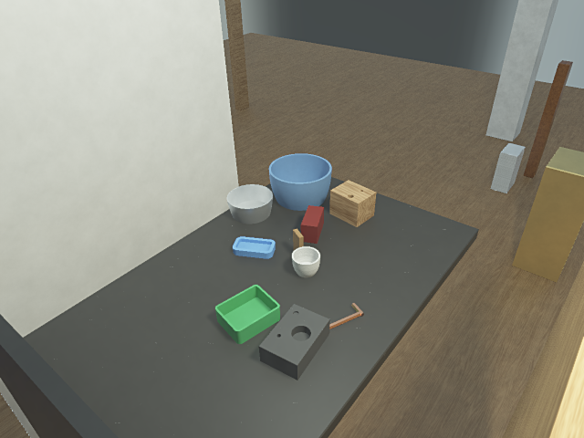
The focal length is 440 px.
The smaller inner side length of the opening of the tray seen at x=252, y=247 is 3 cm.
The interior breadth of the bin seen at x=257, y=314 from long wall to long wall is 7 cm.
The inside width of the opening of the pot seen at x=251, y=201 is 11 cm.
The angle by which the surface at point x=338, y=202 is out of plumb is 0°.
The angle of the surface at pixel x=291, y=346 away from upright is 90°.
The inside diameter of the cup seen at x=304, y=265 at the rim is 5 cm.
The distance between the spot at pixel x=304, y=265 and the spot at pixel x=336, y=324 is 14 cm.
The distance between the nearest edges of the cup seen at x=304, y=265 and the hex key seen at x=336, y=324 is 10 cm.
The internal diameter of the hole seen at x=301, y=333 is 3 cm.
